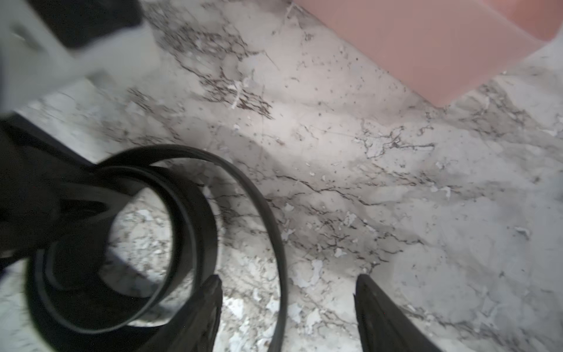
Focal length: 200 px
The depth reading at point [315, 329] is 14.7cm.
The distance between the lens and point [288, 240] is 15.5cm.
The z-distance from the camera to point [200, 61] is 17.4cm.
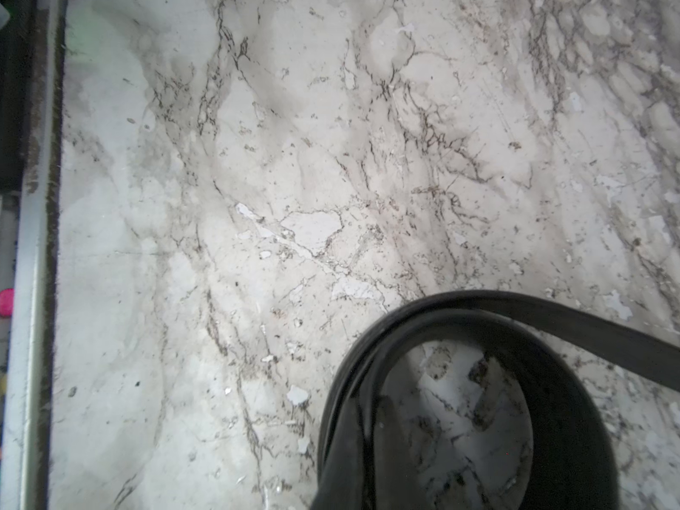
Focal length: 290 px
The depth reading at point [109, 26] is 18.4cm.
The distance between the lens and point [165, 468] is 12.3cm.
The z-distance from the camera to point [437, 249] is 15.0cm.
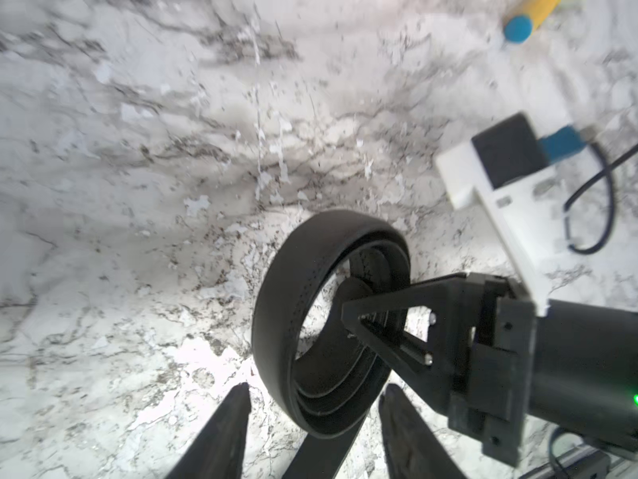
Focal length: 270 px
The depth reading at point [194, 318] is 17.0cm.
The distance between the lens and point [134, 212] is 15.7cm.
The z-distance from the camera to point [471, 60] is 28.1cm.
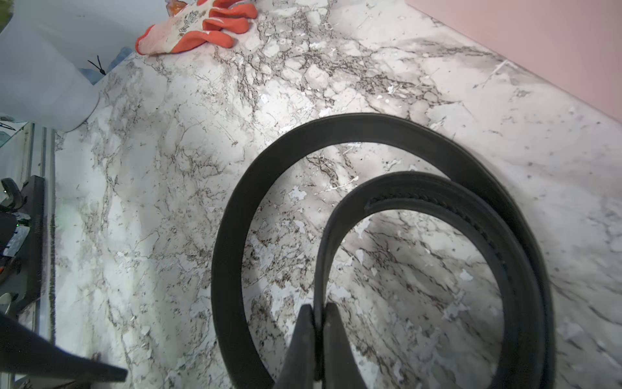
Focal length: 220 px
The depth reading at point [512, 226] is 12.5cm.
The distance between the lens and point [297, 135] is 18.7cm.
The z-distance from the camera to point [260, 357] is 15.3cm.
